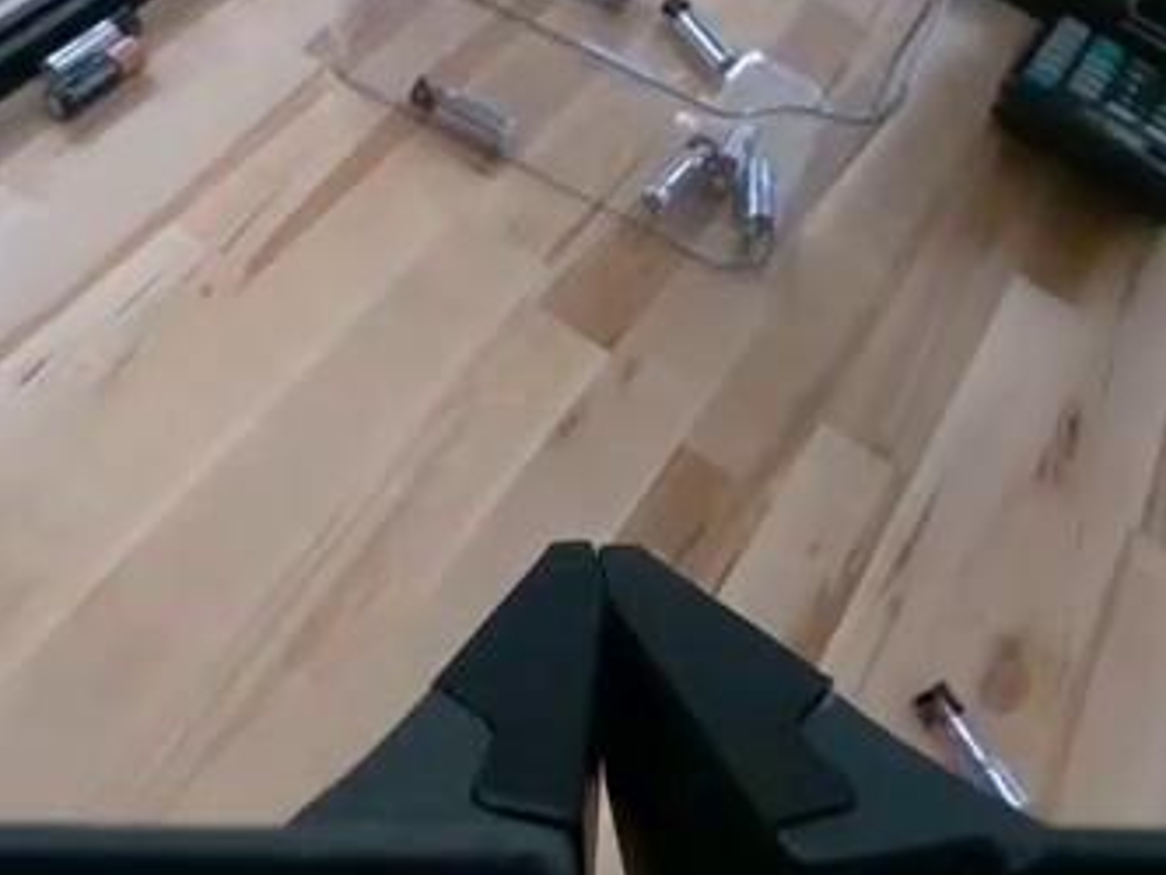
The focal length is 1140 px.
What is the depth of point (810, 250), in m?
0.53
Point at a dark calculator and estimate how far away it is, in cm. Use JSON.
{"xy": [1094, 110], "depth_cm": 57.6}
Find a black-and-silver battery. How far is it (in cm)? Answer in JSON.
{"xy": [453, 110], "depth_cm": 52.9}
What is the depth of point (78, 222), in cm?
46.1
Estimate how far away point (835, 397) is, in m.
0.49
